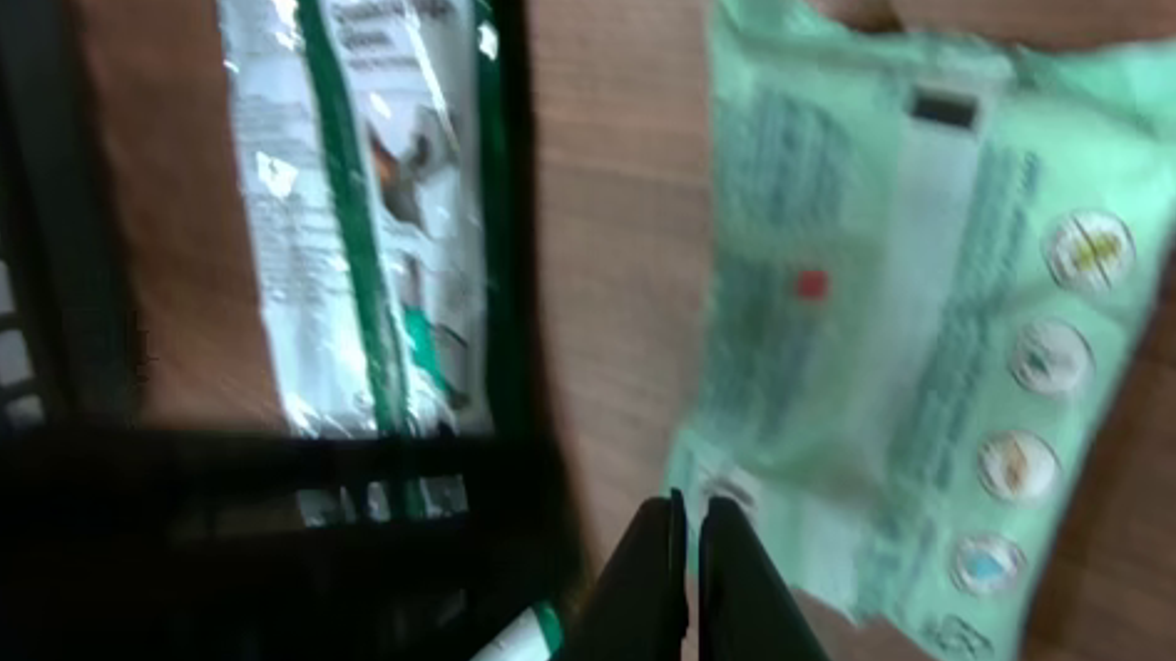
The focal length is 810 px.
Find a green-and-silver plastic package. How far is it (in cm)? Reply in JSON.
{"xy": [960, 177], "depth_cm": 12.2}
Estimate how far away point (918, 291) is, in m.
0.129
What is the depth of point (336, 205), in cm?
25.3
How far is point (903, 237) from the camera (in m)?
0.128
